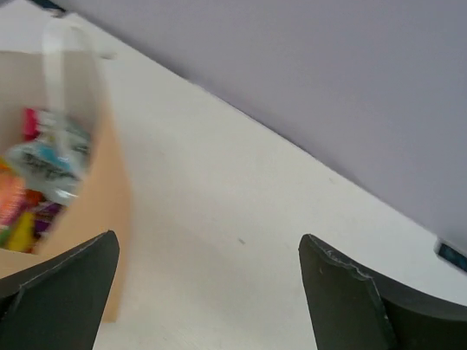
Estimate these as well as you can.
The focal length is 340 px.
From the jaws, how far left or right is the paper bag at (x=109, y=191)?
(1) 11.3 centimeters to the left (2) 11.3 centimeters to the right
1
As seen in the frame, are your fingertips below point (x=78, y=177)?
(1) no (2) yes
2
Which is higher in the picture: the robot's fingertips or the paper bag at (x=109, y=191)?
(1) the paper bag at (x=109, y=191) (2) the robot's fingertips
1
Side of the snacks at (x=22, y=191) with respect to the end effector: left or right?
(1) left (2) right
1
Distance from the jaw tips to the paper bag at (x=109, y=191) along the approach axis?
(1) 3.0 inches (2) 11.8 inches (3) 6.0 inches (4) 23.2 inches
3
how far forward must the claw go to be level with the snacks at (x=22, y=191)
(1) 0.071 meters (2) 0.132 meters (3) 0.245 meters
2
